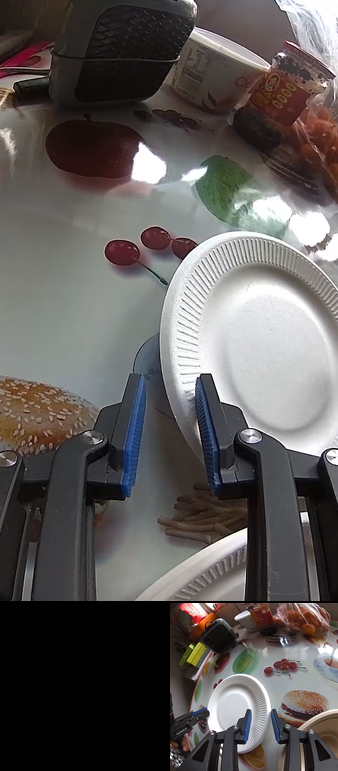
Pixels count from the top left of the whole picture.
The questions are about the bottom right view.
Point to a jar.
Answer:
[264,618]

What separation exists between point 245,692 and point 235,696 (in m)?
0.030

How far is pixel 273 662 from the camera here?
16.8 centimetres

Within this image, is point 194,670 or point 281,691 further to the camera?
point 194,670

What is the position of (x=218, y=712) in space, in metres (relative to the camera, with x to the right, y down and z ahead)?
(-0.093, 0.065, 0.183)

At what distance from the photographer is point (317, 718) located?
65 mm

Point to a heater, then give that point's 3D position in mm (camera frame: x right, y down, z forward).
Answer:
(217, 636), at (-135, -182, 225)

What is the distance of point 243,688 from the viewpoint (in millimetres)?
170

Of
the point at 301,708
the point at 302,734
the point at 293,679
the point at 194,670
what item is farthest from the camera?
the point at 194,670

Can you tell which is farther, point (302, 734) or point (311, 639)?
point (311, 639)

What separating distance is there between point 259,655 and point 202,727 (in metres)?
0.300

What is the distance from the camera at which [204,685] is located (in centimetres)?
27.8

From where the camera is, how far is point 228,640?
25.8 centimetres

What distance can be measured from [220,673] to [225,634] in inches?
5.79

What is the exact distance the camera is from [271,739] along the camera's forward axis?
11.4 centimetres

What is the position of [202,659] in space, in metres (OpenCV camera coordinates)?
(-0.331, -0.177, 0.409)

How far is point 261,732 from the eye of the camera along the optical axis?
0.358 ft

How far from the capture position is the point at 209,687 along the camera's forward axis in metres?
0.253

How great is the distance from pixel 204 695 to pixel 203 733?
0.138m
